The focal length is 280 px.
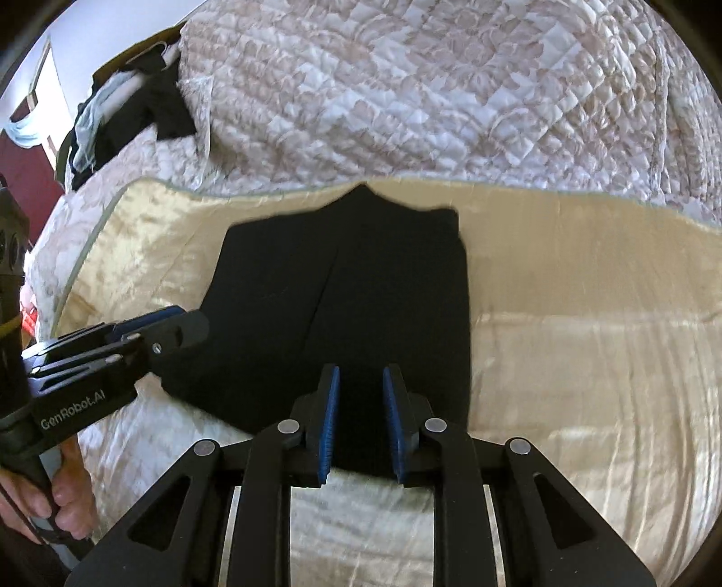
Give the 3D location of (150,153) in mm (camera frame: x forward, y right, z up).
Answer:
(338, -376, 268)

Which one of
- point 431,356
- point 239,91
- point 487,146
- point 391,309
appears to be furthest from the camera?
point 239,91

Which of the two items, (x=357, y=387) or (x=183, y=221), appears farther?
(x=183, y=221)

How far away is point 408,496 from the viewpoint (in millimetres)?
110

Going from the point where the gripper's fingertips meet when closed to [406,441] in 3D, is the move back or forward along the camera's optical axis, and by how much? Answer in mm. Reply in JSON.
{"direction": "back", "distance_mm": 57}

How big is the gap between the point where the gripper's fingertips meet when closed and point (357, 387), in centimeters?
1.1

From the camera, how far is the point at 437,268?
169 mm

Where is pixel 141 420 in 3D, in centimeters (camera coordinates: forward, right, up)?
(16.4, -18.4, -10.0)

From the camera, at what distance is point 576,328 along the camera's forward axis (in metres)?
0.140

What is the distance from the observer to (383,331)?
0.484 feet

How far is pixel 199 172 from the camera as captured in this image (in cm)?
42.1

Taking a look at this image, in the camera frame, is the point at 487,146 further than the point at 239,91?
No

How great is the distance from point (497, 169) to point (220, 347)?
1.320 feet

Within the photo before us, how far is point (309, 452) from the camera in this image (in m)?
0.070

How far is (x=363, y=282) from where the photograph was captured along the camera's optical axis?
0.171 meters

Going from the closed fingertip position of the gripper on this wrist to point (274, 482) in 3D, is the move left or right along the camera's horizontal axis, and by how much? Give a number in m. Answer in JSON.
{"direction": "left", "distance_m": 0.022}

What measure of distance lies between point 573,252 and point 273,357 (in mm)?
241

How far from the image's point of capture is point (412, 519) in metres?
0.101

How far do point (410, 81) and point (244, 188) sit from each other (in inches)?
13.57

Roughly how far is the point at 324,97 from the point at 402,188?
21.2cm

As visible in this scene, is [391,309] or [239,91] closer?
[391,309]

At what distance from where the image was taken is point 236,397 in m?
0.156

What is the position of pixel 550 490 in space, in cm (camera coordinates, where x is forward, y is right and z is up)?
(4.7, 5.0, -4.9)

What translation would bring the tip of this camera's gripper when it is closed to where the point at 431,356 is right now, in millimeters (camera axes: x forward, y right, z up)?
(5, 35, 10)

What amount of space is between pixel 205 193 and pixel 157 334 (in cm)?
36.1

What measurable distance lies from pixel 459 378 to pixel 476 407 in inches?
0.96

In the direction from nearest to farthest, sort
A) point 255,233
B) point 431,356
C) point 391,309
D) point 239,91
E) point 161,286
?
point 431,356 → point 391,309 → point 255,233 → point 161,286 → point 239,91
